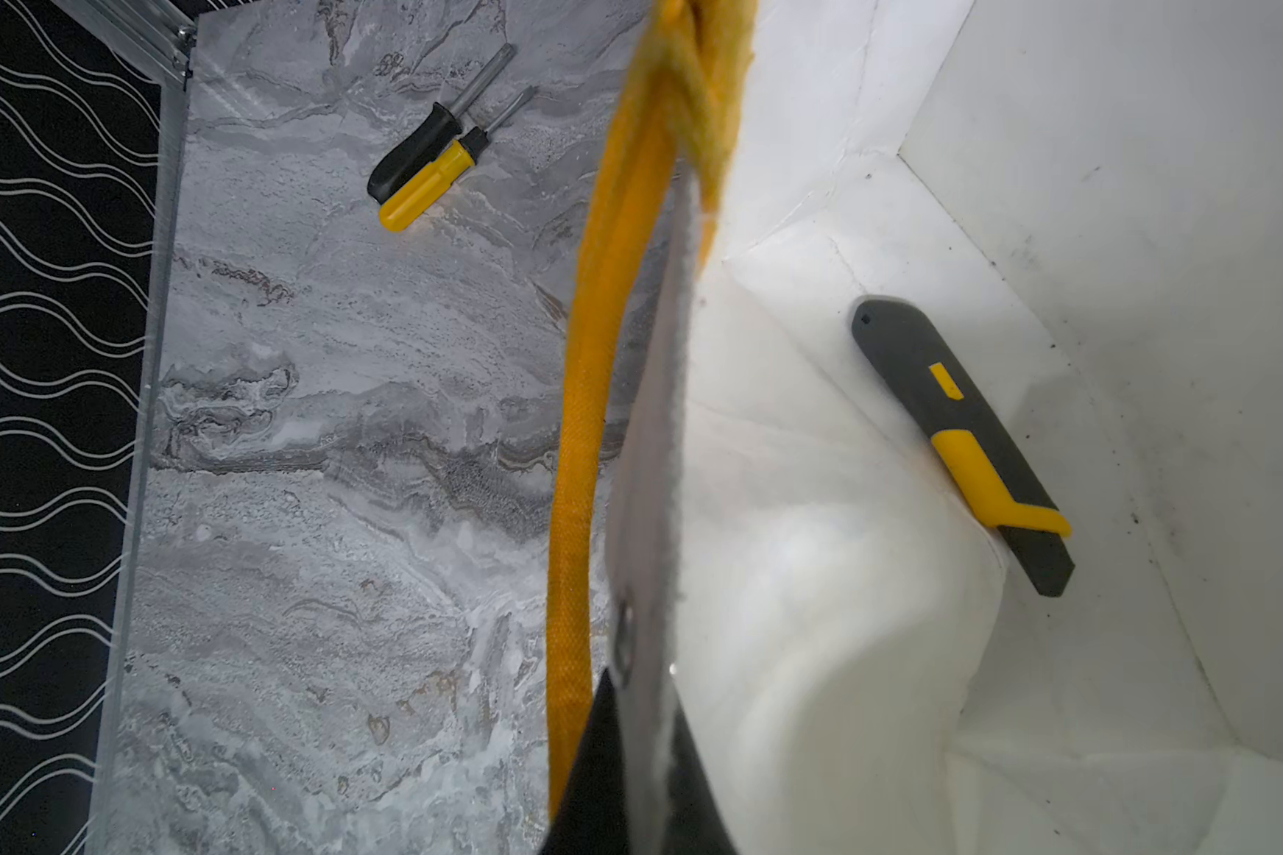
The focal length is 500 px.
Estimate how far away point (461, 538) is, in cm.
30.0
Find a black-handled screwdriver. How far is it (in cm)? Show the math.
Pixel: (424, 145)
Edge pixels: (373, 198), (513, 45)
Size in pixels = √((513 − 373)² + (198 − 45)²) = 207 px
Real size ≈ 14.5 cm
Distance from the camera = focal length × real size / size in pixels = 500 × 14.5 / 207 = 35.0 cm
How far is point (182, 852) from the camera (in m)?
0.288
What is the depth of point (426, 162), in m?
0.345
